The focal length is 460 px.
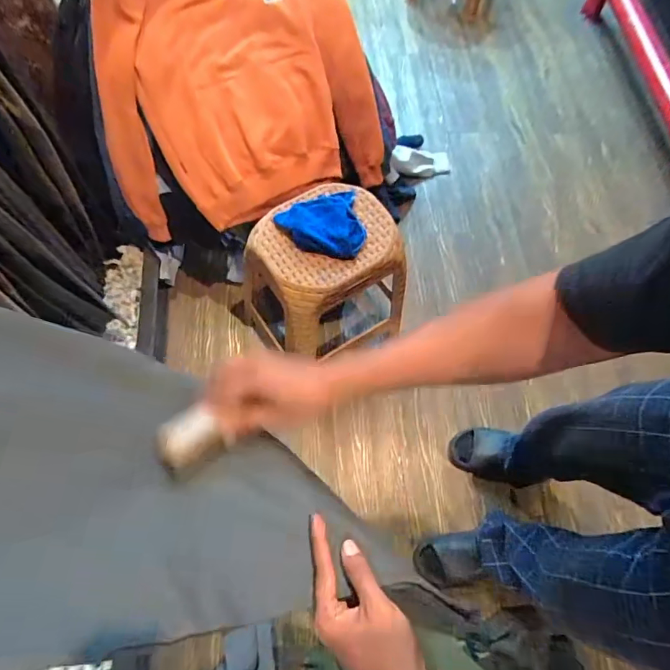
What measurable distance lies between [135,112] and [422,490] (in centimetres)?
121.0

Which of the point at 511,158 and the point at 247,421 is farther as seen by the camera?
the point at 511,158

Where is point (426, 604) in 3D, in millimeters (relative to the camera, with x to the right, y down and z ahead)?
(219, 643, 1110)

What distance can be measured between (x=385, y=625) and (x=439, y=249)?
1.300 metres

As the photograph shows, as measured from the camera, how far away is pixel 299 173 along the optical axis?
1126mm

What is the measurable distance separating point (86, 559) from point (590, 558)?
72.3 centimetres

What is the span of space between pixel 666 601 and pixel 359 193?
0.894 m

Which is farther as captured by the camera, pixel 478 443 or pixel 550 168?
pixel 550 168

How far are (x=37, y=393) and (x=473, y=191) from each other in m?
1.607

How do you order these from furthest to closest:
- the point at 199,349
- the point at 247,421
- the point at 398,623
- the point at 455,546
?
the point at 199,349 → the point at 455,546 → the point at 247,421 → the point at 398,623

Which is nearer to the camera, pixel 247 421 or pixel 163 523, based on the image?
pixel 163 523

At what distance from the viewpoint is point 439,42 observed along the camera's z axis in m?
1.976

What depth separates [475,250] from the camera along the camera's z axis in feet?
5.201

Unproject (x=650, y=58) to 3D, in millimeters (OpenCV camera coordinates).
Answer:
(1344, -1180, 1981)

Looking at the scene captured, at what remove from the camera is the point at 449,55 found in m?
1.924

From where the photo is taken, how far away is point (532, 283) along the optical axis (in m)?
0.437

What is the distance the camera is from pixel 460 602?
111.5cm

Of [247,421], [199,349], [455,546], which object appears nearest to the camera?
[247,421]

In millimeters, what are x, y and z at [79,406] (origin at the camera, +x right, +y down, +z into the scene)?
(-239, 67, 436)

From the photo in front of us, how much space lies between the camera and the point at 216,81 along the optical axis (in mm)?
1046

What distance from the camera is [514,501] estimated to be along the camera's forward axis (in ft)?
4.107

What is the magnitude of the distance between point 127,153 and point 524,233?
4.222 ft

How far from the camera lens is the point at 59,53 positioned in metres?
1.160
